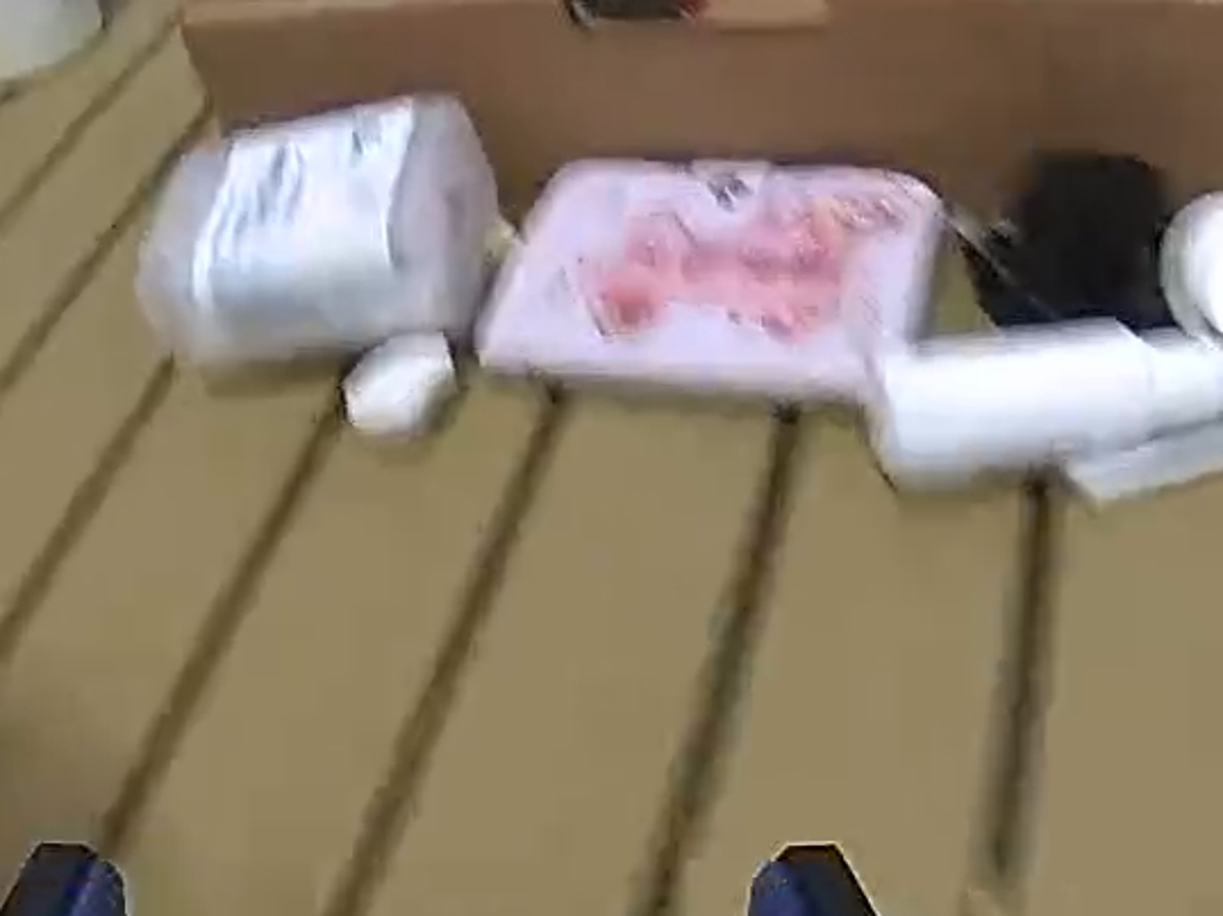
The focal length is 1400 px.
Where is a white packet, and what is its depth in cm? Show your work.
Pixel: (317, 232)
Edges: (142, 250), (500, 216)
Apparent size = √((500 - 142)² + (250 - 216)²) = 360 px
True size ≈ 9.2 cm
Distance = focal length × true size / apparent size = 1400 × 9.2 / 360 = 35.8 cm
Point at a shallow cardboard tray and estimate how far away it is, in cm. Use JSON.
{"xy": [919, 51], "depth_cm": 31.0}
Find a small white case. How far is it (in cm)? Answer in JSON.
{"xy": [401, 385], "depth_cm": 33.3}
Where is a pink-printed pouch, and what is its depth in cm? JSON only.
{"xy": [714, 278], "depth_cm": 32.6}
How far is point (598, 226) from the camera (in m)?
0.350
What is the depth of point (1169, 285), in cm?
28.3
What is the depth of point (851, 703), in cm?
25.8
